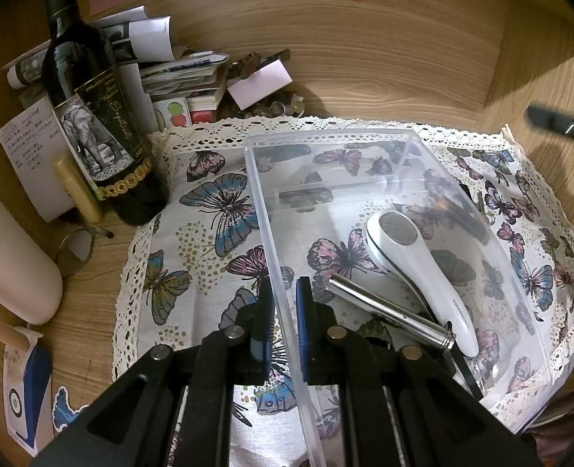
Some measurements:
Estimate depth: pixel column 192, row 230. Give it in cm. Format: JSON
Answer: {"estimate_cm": 21.6}
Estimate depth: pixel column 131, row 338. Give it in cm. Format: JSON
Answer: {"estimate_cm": 15.3}
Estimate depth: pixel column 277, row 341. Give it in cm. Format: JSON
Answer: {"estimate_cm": 15.7}
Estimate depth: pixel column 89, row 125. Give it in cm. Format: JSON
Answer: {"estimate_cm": 13.1}
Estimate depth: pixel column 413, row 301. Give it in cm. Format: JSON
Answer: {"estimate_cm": 17.5}
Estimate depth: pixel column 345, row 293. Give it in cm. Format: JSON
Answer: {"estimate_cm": 16.9}
